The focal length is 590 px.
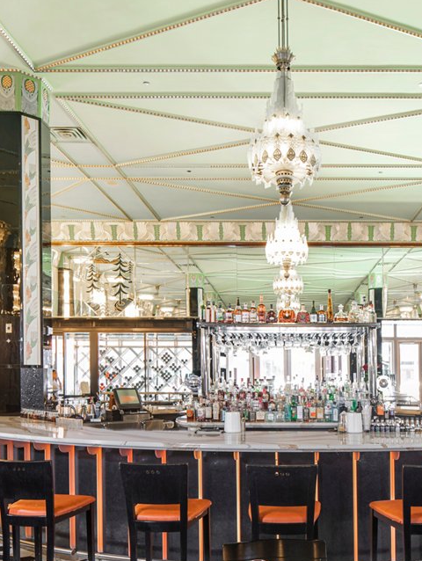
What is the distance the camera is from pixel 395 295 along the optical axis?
41.4 ft

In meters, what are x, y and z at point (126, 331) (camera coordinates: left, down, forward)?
(1.60, 1.02, 11.53)

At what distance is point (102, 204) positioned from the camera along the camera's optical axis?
11.1m

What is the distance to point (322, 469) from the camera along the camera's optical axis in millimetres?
4449

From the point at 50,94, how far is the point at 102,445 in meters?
4.32

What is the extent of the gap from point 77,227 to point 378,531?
29.7 ft

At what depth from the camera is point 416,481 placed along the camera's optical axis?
11.3 feet

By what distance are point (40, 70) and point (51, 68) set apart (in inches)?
5.8

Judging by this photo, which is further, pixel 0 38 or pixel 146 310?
pixel 146 310

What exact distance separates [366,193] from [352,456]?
21.0 ft

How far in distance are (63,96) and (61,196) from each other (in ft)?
11.6

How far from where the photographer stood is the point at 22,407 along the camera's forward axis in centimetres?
643

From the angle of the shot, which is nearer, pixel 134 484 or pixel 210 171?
pixel 134 484

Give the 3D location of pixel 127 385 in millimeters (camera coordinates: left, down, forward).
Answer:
(1646, 2117, 11719)

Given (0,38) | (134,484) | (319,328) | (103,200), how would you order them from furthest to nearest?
(103,200) > (319,328) > (0,38) > (134,484)

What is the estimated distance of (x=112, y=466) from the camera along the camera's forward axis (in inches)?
197

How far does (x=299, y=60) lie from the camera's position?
252 inches

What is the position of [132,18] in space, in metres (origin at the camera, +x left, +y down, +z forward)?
(0.65, -2.25, 5.82)

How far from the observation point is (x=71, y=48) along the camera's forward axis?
253 inches

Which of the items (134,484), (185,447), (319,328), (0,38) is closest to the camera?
(134,484)

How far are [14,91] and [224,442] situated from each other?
4.47 meters

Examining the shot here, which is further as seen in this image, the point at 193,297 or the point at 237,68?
the point at 193,297

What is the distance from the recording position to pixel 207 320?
8.45 meters
